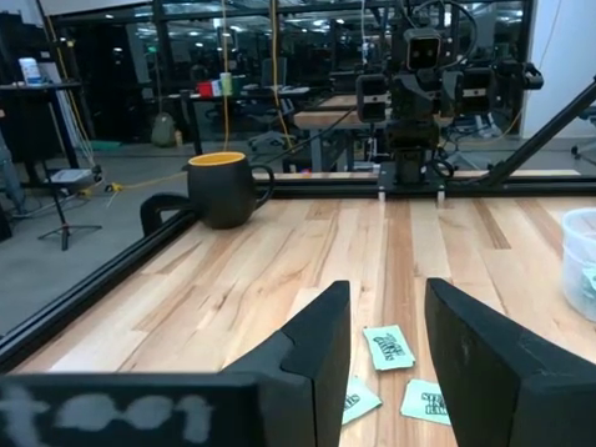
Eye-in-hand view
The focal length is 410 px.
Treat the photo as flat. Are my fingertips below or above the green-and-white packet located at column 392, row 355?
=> Above
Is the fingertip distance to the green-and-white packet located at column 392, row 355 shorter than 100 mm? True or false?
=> False
